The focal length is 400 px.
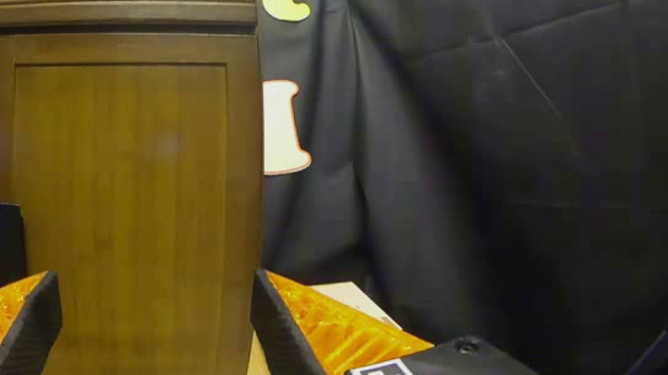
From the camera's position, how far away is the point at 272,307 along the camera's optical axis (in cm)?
13.5

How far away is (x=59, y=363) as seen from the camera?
0.332 m

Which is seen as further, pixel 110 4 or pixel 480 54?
pixel 480 54

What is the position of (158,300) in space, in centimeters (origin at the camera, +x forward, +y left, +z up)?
(35.8, 16.3, -13.6)

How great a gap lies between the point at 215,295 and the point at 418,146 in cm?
84.3

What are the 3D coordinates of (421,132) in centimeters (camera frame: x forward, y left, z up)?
(109.6, -25.3, 15.9)

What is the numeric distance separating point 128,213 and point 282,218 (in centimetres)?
96.3

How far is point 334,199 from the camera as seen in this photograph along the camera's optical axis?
1.285m

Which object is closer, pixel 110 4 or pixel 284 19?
pixel 110 4

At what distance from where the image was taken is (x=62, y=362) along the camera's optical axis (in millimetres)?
333

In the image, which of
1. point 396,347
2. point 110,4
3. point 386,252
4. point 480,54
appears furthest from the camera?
point 386,252

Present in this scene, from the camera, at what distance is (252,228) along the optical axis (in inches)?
14.91

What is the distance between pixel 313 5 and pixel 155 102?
3.695 feet

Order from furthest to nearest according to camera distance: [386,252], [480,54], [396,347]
[386,252] → [480,54] → [396,347]

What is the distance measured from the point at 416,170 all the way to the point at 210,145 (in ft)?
2.744

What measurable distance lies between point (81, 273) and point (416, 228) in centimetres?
91.5

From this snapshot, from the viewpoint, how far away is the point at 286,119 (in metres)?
1.240

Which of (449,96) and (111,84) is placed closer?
(111,84)

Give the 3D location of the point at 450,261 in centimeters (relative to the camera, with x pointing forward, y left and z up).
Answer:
(102.2, -32.9, -22.7)

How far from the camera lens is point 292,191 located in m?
1.289

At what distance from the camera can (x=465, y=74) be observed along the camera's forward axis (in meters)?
0.901

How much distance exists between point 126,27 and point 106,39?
0.95 inches

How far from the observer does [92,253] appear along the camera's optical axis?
0.323 m
